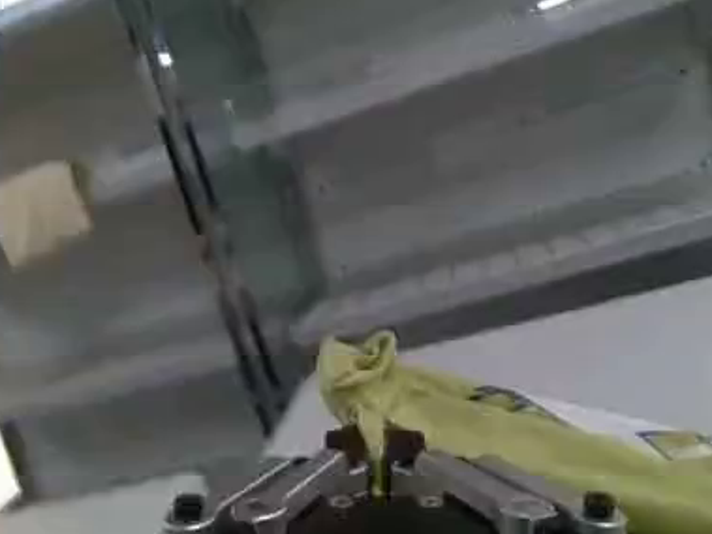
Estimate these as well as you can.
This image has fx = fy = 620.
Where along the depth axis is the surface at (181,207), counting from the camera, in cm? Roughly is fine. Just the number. 148
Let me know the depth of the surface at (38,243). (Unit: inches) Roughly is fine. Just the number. 45
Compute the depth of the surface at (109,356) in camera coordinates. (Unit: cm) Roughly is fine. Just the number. 137
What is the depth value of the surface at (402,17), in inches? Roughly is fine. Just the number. 54
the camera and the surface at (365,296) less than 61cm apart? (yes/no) no
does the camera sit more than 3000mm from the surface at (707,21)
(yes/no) no
